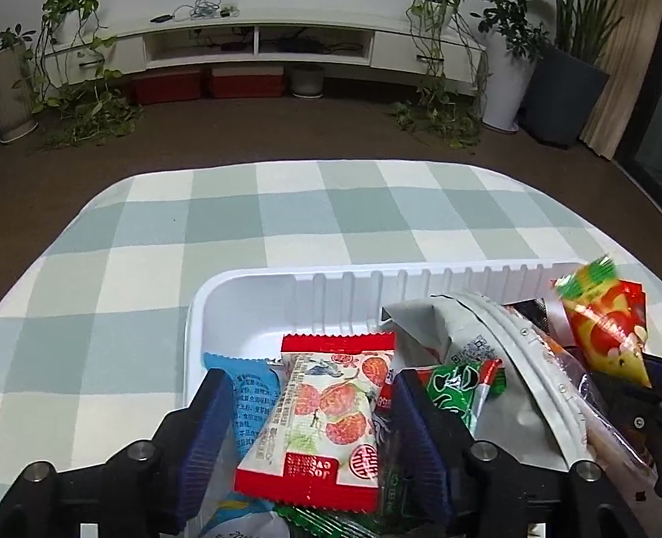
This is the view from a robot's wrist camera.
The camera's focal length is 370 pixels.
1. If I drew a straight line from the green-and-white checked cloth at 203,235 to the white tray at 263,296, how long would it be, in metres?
~0.09 m.
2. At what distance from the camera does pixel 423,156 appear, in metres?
~1.38 m.
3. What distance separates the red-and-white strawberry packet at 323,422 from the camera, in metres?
~0.11 m.
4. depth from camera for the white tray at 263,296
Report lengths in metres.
~0.19 m.
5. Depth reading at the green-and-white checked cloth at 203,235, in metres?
~0.25 m.
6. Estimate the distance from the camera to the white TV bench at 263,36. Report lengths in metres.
~1.43 m.
